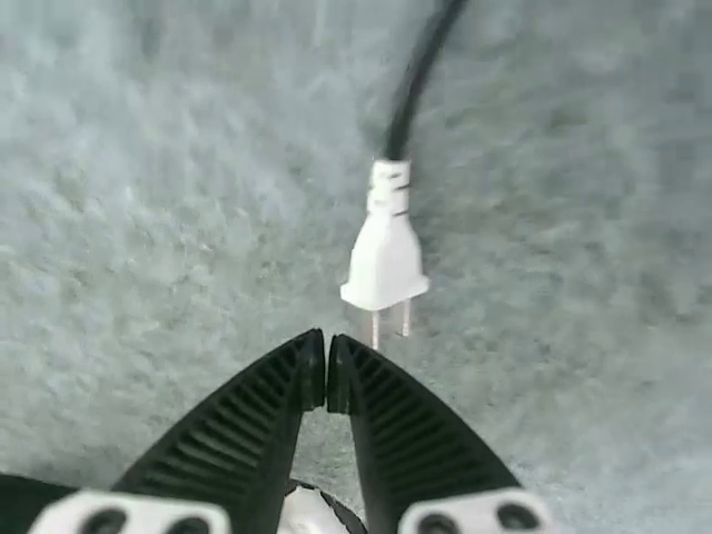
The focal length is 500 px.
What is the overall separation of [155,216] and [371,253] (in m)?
0.066

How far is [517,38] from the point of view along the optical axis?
0.376 ft

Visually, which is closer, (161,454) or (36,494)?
(161,454)

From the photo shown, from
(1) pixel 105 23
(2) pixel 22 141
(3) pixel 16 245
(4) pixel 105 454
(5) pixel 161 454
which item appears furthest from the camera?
(4) pixel 105 454

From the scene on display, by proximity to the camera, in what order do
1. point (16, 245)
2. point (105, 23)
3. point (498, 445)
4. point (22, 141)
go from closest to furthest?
point (105, 23) → point (22, 141) → point (16, 245) → point (498, 445)

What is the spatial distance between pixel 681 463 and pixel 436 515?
0.174 meters

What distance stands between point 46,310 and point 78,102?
0.085m

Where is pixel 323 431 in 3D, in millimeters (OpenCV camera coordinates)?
(-11, 69, 206)

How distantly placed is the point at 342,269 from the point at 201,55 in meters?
0.071

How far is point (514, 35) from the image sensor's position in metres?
0.114

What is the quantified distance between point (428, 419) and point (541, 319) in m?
0.079

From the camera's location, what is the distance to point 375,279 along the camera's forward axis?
14.6cm

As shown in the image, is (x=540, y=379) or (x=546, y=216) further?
(x=540, y=379)

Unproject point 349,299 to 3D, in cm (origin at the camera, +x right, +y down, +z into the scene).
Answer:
(0.0, 1.1, 15.3)

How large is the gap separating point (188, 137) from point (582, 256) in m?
0.115

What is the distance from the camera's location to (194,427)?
0.094 metres

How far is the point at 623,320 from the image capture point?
15.8cm

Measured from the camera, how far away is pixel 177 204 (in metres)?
0.149

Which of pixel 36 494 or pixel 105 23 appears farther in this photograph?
pixel 36 494

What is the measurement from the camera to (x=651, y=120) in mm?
122

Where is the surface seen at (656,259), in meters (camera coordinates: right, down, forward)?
(0.087, -0.001, 0.144)

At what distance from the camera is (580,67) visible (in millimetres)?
117

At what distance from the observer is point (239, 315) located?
0.566ft
